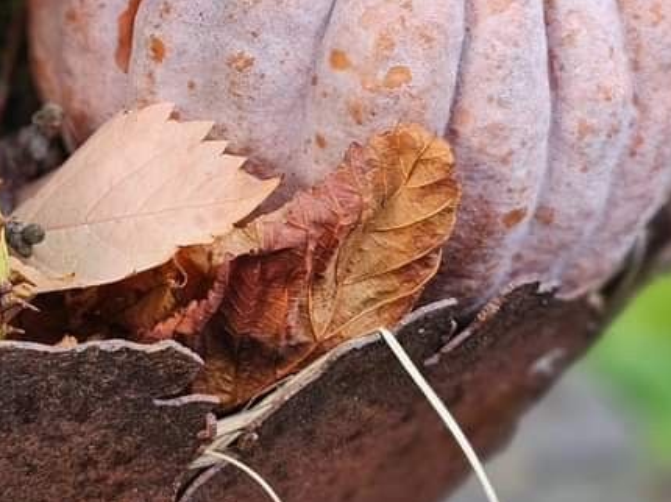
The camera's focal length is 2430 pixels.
1. Please tell me the depth of the dried brown leaf near (134, 200) as seen from the camera. Report lengths in centimetres.
37.3 cm
2. So how far away from us is the brown leaf with serrated edge near (298, 270) in this picture? Report lengths in centimetres.
37.0 cm
3. I need the actual distance from the brown leaf with serrated edge near (298, 270) to the dried brown leaf near (134, 200), not the on-screen one. Report lengths in centimetres.
2.7 cm
